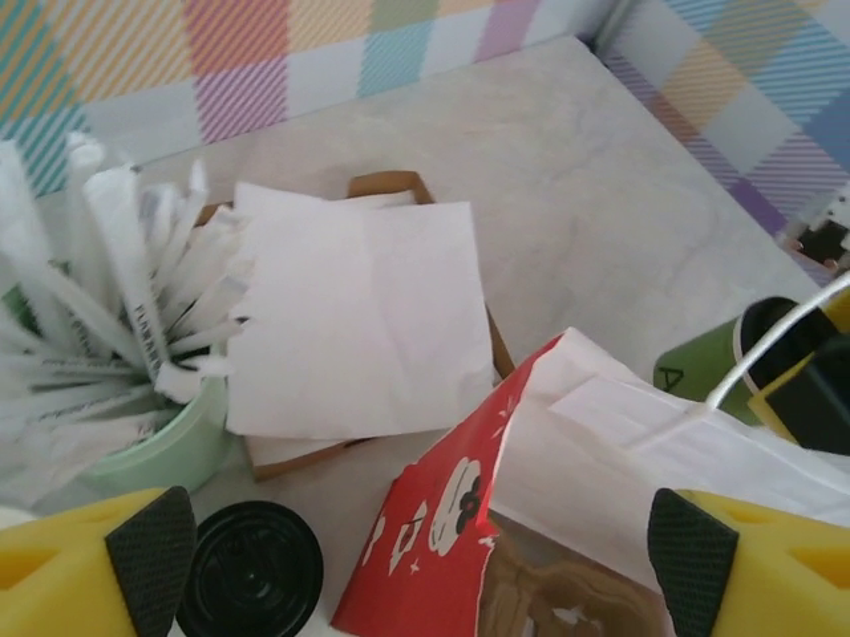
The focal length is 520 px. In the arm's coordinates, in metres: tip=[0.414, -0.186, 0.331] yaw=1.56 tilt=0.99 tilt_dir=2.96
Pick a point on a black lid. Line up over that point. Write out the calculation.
Black lid: pixel (258, 569)
Where the gripper would land: (311, 584)
Offset right in the image ≈ -0.034 m
Offset up in the image ≈ 0.009 m
Image right, in the arm's axes = (cos(yaw), sin(yaw)) = (cos(1.56), sin(1.56)) = (0.011, 1.000)
Image up, in the arm's axes = (-sin(yaw), cos(yaw)) = (-1.000, 0.011)
Move = offset right * image right + offset up * image up = -0.034 * (0.011, 1.000) + 0.009 * (-1.000, 0.011) = (-0.009, -0.034) m
New position = tip + move = (0.414, -0.186) + (-0.009, -0.034) = (0.405, -0.220) m
Length of the move = sqrt((-0.009)^2 + (-0.034)^2) = 0.035 m
Lined up to begin with (within 0.02 m)? 0.035 >= 0.02, so no
